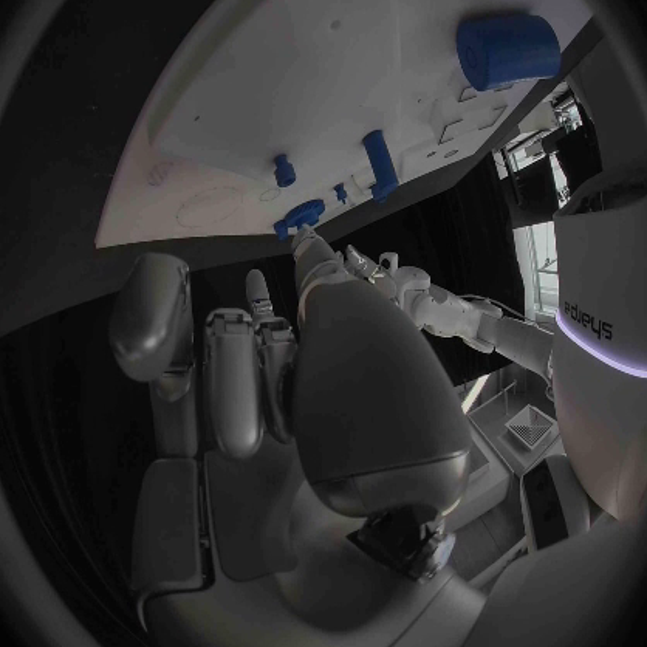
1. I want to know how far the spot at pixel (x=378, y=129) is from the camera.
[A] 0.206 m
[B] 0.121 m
B
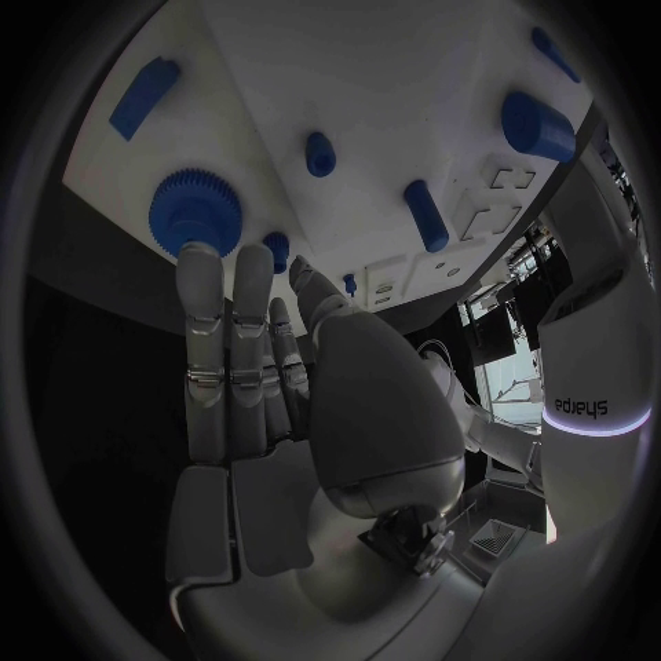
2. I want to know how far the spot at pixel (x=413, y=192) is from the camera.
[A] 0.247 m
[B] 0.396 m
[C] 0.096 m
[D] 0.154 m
C
